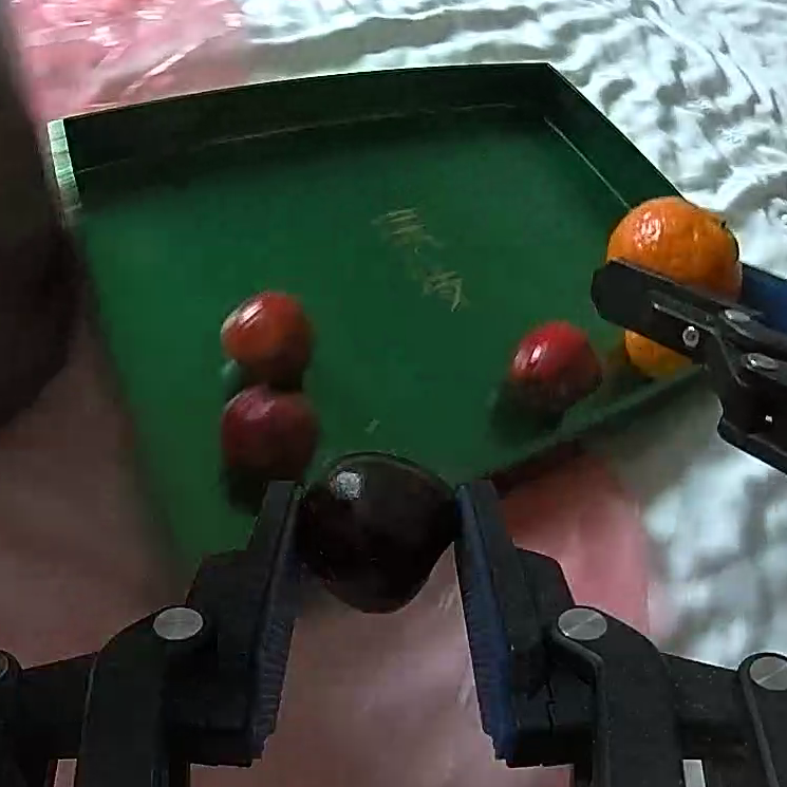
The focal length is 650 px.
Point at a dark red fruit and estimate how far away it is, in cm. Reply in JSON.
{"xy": [371, 545], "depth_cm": 10.3}
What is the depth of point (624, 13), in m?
0.520
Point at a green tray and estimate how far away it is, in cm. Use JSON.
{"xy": [476, 117], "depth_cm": 38.0}
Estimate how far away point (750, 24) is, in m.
0.566
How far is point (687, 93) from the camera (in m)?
0.450
